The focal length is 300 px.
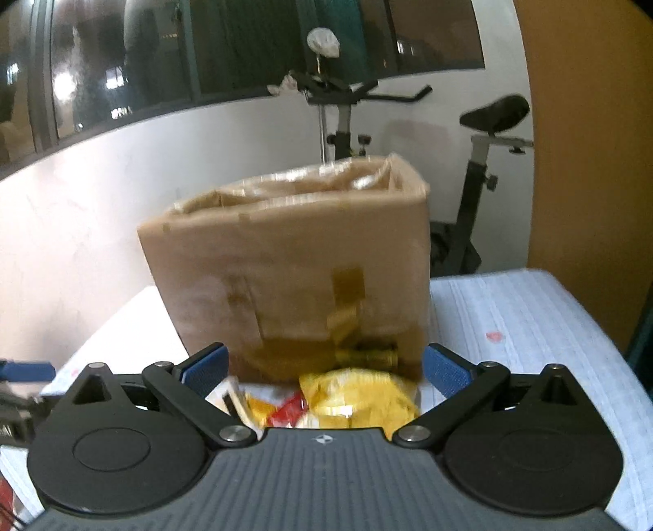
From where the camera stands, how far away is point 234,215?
0.261 metres

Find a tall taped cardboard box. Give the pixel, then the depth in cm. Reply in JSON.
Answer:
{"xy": [294, 261], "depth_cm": 27.4}

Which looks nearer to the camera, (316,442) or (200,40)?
(316,442)

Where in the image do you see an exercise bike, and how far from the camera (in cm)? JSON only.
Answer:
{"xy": [472, 194], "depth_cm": 89.9}

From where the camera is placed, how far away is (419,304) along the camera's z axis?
282 mm

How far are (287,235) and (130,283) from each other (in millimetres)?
1097

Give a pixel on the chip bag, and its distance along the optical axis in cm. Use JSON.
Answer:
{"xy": [359, 394], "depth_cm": 24.2}

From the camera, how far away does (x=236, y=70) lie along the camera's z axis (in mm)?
1269

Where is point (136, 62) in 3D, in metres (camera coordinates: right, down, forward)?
(-0.862, -0.960, 0.946)

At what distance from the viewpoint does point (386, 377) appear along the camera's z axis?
259 millimetres

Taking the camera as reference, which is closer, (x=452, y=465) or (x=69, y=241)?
(x=452, y=465)

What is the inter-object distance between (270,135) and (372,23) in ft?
2.841

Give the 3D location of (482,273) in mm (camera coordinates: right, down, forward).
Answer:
(710, 3, 1251)

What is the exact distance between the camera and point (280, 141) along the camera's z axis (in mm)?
1412

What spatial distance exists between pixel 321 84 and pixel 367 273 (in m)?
1.163

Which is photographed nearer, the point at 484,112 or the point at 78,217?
the point at 484,112

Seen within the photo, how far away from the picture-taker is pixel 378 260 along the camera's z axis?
0.264m

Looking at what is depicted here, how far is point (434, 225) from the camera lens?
1088 millimetres

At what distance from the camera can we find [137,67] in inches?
37.77

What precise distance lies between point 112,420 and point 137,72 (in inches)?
60.67
